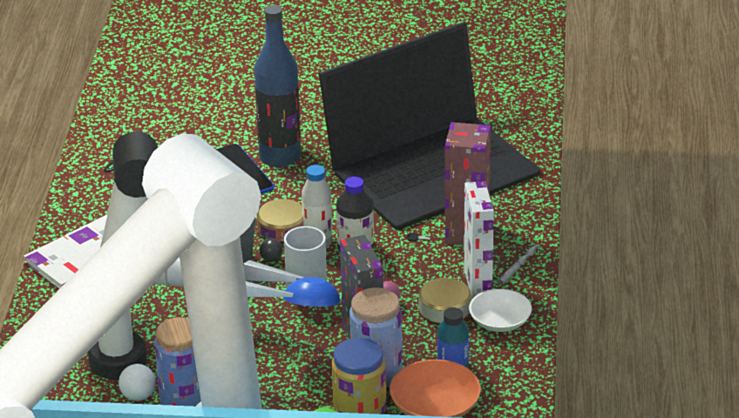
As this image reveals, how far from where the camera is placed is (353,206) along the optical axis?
3.855 m

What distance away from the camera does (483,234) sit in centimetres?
373.7

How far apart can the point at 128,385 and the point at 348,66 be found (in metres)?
0.769

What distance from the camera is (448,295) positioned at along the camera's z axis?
3.764 meters

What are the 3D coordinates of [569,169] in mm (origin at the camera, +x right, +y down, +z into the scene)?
(449, -89, 5228)

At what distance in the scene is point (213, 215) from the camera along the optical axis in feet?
9.923

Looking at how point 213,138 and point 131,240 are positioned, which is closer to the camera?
point 131,240

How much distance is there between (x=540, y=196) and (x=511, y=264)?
0.204 m

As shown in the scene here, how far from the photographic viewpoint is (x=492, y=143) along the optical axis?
4.158 meters

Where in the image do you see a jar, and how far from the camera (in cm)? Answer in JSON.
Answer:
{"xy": [359, 377], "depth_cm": 350.6}

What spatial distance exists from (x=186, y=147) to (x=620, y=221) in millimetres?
2155

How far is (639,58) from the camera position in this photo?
560.1cm

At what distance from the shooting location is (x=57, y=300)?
2.997 meters

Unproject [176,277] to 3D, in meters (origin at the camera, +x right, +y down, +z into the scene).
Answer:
(-0.305, 0.108, 3.683)

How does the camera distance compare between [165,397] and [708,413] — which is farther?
[708,413]

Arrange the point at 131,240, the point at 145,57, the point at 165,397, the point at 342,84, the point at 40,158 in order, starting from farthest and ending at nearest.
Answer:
the point at 40,158 → the point at 145,57 → the point at 342,84 → the point at 165,397 → the point at 131,240

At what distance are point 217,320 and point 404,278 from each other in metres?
0.752

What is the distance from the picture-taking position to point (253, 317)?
3.783 meters
